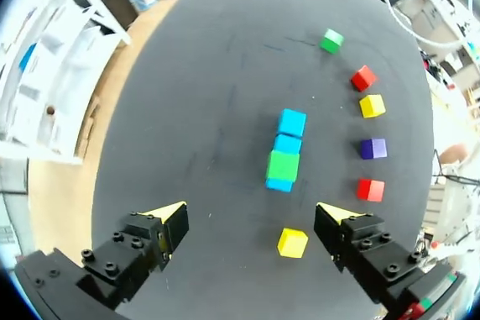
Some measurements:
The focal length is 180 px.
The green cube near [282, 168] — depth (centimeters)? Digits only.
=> 18.2
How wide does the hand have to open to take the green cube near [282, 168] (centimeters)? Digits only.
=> 3.1
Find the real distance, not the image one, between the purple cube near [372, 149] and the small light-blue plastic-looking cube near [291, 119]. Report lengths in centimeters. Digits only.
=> 13.3
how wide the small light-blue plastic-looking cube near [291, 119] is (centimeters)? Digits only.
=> 3.3
